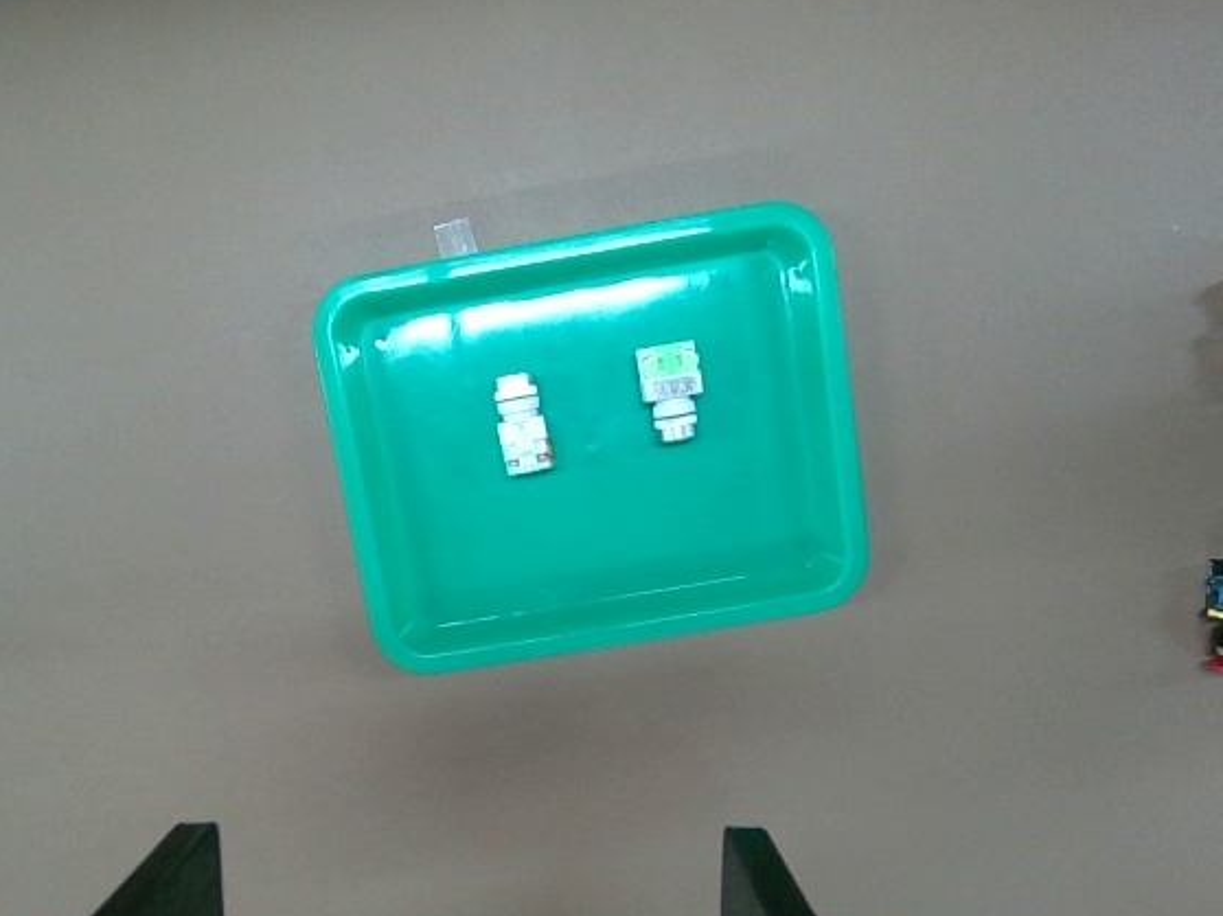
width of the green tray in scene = 32.9 cm
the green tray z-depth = 58.4 cm
